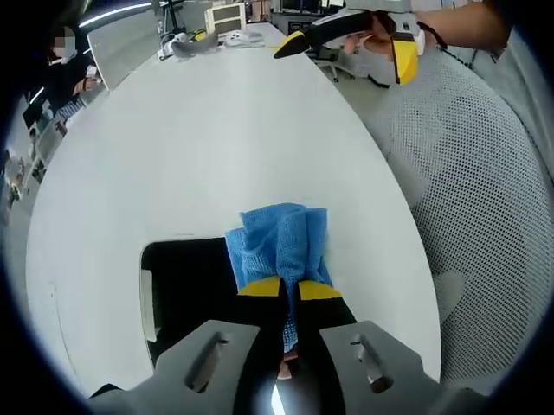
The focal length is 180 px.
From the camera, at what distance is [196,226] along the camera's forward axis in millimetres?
155

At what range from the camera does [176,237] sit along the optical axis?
0.490 ft

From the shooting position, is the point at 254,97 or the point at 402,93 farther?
the point at 254,97

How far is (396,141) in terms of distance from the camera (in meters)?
0.183

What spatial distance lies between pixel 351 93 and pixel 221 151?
74.48 inches

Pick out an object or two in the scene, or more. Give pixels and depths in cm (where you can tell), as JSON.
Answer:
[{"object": "blue cleaning cloth", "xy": [279, 243], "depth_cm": 11.9}, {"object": "dark rectangular mirror", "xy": [186, 281]}, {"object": "white table", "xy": [199, 138], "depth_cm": 21.0}]

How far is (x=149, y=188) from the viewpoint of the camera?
0.176 meters

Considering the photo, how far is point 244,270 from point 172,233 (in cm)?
8.8

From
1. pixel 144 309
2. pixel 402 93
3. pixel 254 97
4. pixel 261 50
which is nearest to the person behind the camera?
pixel 144 309

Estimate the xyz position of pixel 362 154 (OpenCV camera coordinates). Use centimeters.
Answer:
(9.1, -5.8, 19.4)

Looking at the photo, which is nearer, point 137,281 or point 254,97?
point 137,281

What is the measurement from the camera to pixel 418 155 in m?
0.158

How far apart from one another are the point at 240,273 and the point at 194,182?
111mm

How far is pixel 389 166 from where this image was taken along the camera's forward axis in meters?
0.196

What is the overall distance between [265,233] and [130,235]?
161 mm

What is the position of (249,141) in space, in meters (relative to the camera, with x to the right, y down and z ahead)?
(-0.040, -0.073, 0.204)

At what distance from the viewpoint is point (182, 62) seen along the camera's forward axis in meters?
0.421

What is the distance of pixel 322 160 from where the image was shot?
0.189 metres
